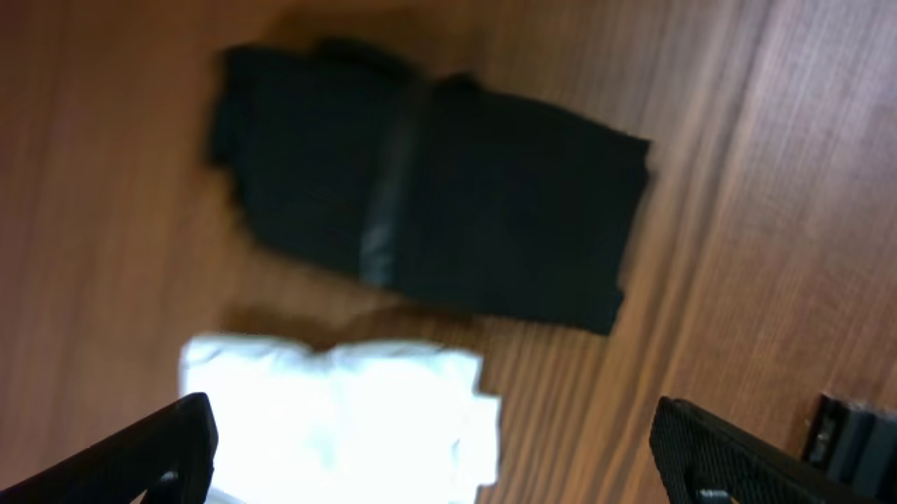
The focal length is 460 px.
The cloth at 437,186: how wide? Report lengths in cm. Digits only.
10.8
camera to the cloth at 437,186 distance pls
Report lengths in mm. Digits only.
215
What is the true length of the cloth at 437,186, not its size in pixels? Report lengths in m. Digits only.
0.214
